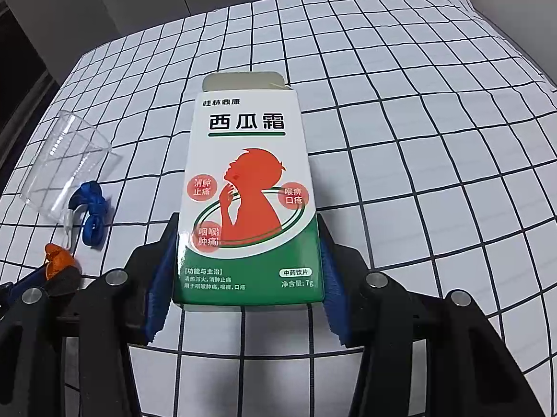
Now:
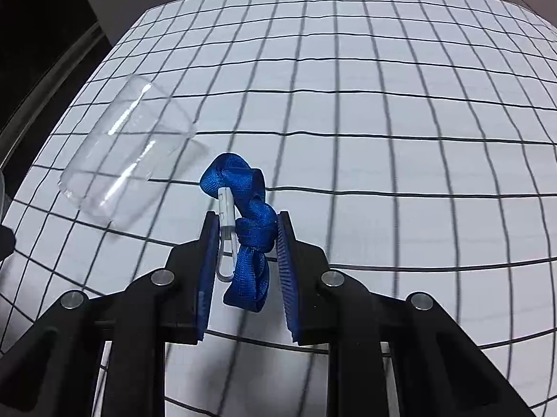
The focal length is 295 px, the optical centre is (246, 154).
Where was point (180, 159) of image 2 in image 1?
[102, 168]
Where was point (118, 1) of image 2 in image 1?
[63, 47]
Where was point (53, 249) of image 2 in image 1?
[21, 250]
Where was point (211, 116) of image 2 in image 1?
[123, 133]
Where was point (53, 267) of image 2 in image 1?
[21, 262]
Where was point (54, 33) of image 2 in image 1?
[10, 85]
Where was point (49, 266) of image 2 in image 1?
[19, 263]
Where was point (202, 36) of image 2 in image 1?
[122, 72]
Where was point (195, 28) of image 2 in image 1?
[118, 66]
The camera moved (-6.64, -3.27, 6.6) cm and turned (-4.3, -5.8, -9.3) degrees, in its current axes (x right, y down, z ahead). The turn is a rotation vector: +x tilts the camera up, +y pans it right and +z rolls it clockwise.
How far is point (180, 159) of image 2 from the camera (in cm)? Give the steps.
In image 1: (102, 168)
Lens distortion: too large to triangulate
Depth by eye: about 22.2 cm
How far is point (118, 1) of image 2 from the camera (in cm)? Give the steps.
In image 1: (63, 47)
Lens distortion: too large to triangulate
Depth by eye: about 78.4 cm
